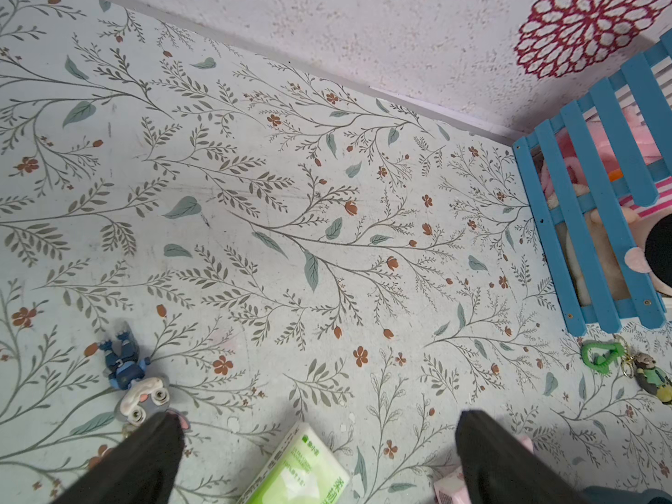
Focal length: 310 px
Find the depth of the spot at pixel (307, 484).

22.7 cm

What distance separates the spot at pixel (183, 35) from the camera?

34.8 cm

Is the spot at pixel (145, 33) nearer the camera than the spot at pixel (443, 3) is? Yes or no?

yes

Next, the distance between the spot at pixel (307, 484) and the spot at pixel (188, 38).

43.5 cm

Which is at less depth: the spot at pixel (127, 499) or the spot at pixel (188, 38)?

the spot at pixel (127, 499)

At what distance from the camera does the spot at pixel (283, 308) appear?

29.0 cm

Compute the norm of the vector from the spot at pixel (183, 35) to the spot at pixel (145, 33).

3.9 cm

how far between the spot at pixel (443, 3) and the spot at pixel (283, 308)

39.4 cm

